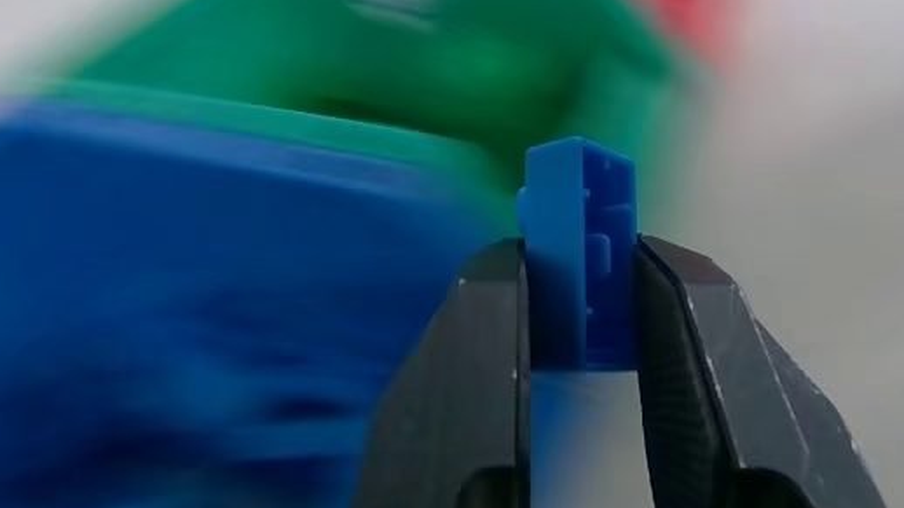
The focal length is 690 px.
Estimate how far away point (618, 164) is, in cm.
9.5
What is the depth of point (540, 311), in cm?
8.8
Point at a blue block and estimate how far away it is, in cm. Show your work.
Position in the image: (578, 226)
Edge pixels: (577, 138), (577, 369)
Size in the image = 369 - 138 = 231 px
Actual size ≈ 2.9 cm
Distance = focal length · actual size / size in the image = 690 · 2.9 / 231 = 8.7 cm
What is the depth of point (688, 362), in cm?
6.8
